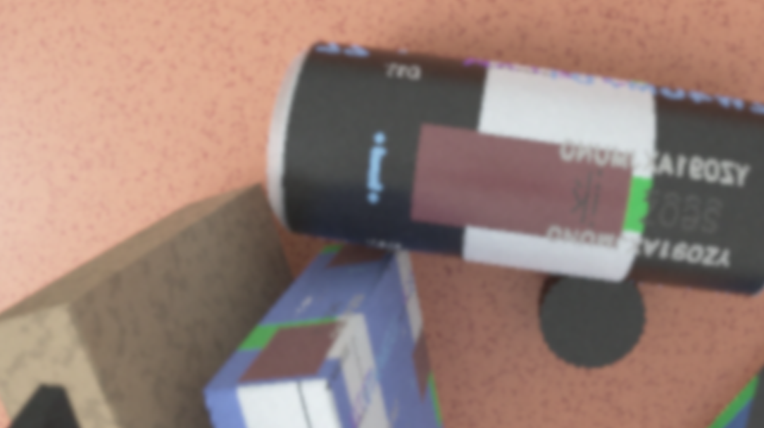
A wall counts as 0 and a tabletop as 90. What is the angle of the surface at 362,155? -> ~86°
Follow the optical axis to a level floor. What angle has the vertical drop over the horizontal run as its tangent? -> ~73°
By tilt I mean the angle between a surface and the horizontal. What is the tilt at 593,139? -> ~29°
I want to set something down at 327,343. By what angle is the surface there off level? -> ~90°
